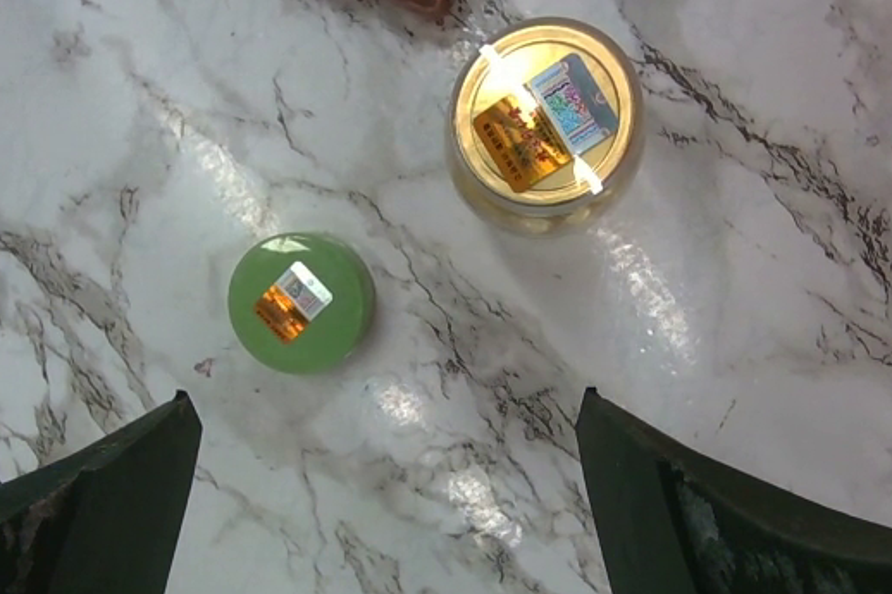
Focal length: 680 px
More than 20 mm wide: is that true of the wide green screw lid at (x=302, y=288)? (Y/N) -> Y
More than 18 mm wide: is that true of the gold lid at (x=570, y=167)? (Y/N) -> Y
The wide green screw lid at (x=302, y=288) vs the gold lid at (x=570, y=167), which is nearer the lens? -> gold lid
